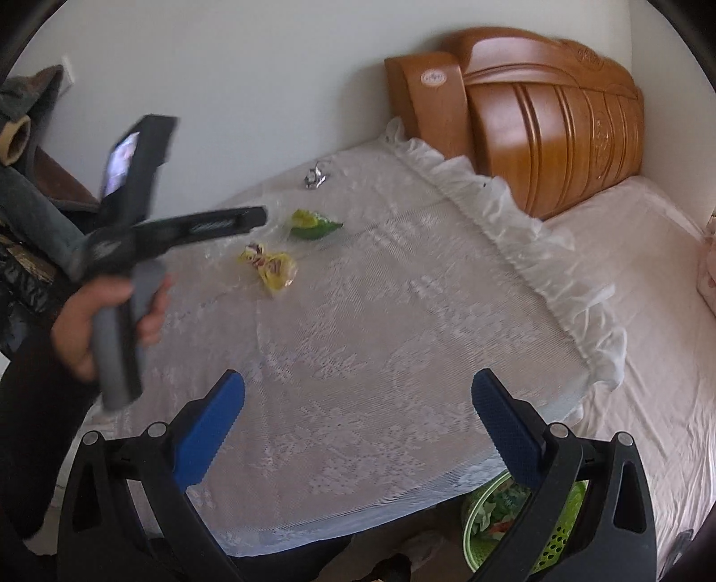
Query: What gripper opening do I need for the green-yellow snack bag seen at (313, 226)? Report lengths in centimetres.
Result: The green-yellow snack bag seen at (313, 226): about 3.7 centimetres.
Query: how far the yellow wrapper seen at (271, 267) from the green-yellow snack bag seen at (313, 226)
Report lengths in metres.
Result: Roughly 0.079 metres in a straight line.
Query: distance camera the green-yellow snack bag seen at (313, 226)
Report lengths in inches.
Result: Looks like 13.6 inches.
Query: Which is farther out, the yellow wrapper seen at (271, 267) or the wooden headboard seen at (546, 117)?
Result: I think the wooden headboard.
